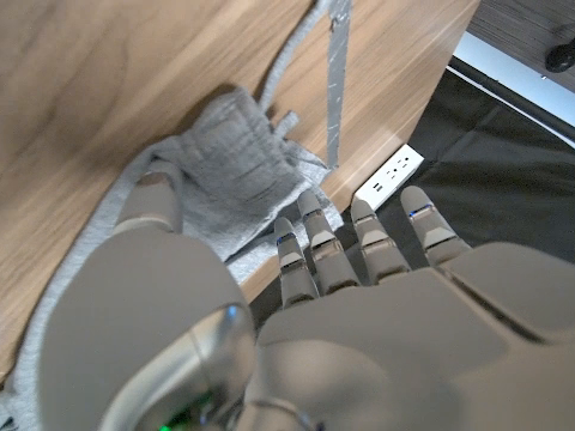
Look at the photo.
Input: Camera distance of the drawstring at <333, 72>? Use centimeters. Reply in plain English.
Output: The distance from the camera to the drawstring at <333, 72> comes out to 19.9 cm.
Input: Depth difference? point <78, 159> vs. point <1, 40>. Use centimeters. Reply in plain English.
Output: Point <78, 159> is farther from the camera than point <1, 40> by 3.5 cm.
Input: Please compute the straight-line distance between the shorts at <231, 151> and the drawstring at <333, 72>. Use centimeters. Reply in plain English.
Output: The distance separating the shorts at <231, 151> and the drawstring at <333, 72> is roughly 11.2 cm.
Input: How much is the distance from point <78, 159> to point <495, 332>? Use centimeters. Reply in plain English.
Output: distance from point <78, 159> to point <495, 332> is roughly 14.5 cm
